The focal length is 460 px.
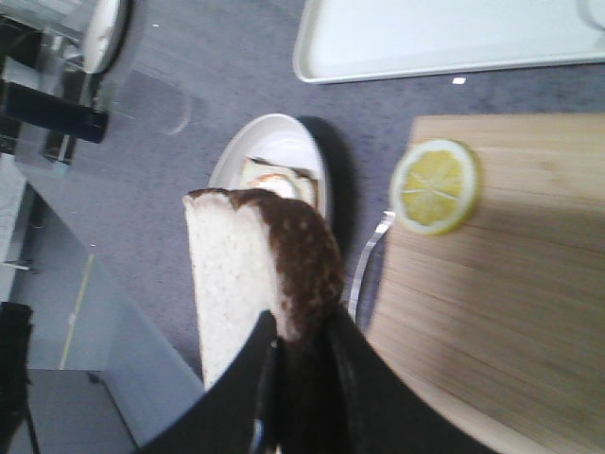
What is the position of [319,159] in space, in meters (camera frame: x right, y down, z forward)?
(0.016, -0.045, 0.369)

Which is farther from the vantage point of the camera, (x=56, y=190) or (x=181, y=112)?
(x=56, y=190)

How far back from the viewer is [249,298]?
12.3 centimetres

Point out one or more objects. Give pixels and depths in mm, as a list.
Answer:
- bread [236, 274]: 129 mm

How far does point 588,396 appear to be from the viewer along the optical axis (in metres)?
0.200

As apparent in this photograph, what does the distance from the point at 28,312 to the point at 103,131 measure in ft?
2.344

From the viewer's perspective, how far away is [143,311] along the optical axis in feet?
2.087

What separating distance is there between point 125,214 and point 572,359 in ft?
2.366

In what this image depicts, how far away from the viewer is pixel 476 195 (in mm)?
260

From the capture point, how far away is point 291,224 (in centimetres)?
10.7

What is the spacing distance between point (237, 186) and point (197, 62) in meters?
0.294

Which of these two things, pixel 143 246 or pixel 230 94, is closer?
pixel 230 94

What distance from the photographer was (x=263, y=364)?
0.280 feet

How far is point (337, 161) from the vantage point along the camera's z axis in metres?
0.395

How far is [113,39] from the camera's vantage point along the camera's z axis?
1.050 m

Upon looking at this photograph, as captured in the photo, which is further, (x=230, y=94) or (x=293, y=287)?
(x=230, y=94)

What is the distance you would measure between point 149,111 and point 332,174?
1.739 feet

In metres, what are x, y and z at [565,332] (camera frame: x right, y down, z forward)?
(0.120, 0.053, 0.212)
